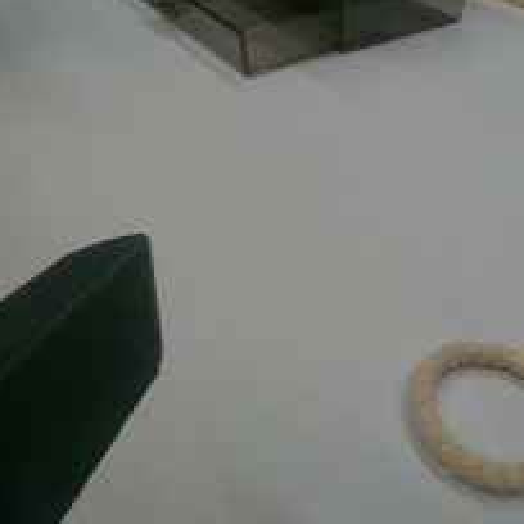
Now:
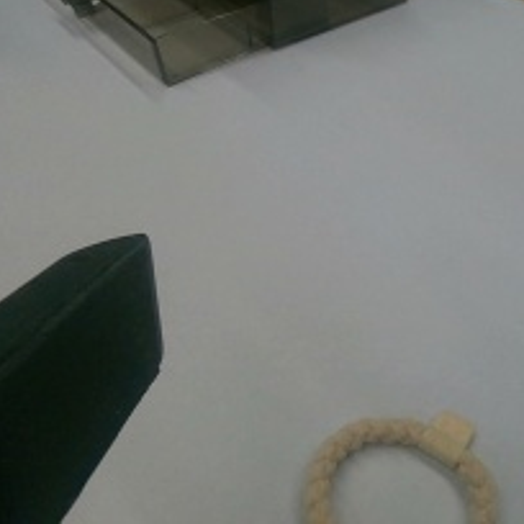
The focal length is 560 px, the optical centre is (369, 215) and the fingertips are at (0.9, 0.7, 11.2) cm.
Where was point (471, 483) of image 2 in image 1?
out of view
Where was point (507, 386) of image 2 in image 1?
out of view
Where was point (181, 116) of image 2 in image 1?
[262, 103]
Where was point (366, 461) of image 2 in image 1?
[461, 377]
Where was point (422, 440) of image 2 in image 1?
[513, 362]
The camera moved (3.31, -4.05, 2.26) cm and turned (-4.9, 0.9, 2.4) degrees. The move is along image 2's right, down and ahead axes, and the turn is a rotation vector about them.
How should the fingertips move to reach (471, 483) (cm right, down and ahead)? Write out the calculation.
Same point in image 1: out of view, so can't triangulate
Depth ≈ 17.3 cm
Right of the camera = (x - centre x) · depth / focal length = (471 - 369) · 17.3 / 560 = 3.2 cm
Down from the camera = (y - centre y) · depth / focal length = (483 - 215) · 17.3 / 560 = 8.3 cm
Offset = (right, down, depth) - fingertips = (3.2, 8.3, 17.3) - (0.9, 0.7, 11.2) = (2.3, 7.6, 6.1) cm
Between the fingers? no
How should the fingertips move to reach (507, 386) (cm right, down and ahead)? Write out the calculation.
Same point in image 1: out of view, so can't triangulate
Depth ≈ 20.3 cm
Right of the camera = (x - centre x) · depth / focal length = (507 - 369) · 20.3 / 560 = 5.0 cm
Down from the camera = (y - centre y) · depth / focal length = (386 - 215) · 20.3 / 560 = 6.2 cm
Offset = (right, down, depth) - fingertips = (5.0, 6.2, 20.3) - (0.9, 0.7, 11.2) = (4.1, 5.5, 9.1) cm
Between the fingers? no
